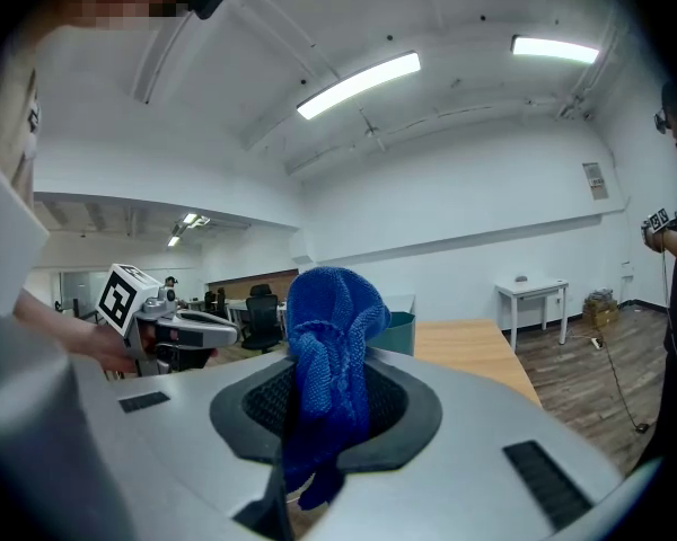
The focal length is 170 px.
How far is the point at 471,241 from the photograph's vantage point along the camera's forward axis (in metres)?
2.11

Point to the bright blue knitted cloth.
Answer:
(330, 338)

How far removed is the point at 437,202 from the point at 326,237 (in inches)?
76.08

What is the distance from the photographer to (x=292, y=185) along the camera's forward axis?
3039 millimetres

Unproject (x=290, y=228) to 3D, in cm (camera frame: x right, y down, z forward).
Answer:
(-89.2, -78.9, 305.6)

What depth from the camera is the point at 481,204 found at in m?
1.90

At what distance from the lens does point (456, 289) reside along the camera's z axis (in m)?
2.25

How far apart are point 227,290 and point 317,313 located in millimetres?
6440

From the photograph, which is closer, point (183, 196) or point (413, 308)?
point (183, 196)

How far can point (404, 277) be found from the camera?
8.577ft

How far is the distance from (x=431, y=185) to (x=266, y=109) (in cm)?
257.6

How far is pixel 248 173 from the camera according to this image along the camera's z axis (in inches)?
86.04

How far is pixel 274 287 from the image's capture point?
403.0cm

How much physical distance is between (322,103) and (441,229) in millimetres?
2163

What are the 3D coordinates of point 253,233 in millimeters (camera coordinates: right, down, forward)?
(-2297, -984, 4248)

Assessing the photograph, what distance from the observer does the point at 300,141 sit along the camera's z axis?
7.686 feet

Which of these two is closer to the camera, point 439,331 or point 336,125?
point 439,331

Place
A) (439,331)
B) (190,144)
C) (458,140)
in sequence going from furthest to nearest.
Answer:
1. (458,140)
2. (190,144)
3. (439,331)
